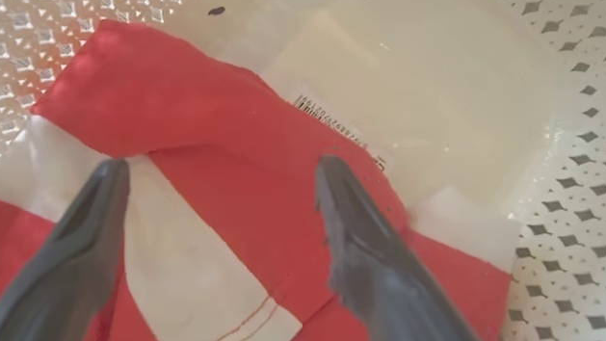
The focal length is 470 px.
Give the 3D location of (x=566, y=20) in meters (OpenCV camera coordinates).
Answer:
(0.106, -0.061, 0.198)

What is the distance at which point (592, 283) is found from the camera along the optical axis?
0.584ft

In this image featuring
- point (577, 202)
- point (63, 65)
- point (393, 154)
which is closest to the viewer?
point (63, 65)

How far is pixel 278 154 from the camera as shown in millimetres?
187

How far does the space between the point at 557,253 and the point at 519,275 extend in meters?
0.017

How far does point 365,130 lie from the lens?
229 millimetres

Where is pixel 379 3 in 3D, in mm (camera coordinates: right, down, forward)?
(37, -81, 226)

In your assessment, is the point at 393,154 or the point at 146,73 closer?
the point at 146,73

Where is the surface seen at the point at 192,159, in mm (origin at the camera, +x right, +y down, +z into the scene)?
(-45, -4, 187)

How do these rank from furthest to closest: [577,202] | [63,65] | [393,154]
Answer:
[393,154], [577,202], [63,65]

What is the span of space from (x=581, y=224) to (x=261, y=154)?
124 millimetres

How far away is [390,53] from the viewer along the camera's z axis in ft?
0.752

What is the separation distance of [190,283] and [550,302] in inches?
5.23

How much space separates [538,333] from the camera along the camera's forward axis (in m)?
0.184

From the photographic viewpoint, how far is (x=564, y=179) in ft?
0.692

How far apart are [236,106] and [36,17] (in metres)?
0.078

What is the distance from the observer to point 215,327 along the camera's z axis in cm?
18.6

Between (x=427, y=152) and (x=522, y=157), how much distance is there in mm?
42

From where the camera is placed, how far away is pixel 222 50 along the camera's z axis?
0.218 m

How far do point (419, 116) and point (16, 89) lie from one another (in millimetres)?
176

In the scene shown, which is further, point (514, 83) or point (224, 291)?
point (514, 83)

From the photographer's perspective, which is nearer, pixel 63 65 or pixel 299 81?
pixel 63 65

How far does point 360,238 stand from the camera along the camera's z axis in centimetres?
8.7
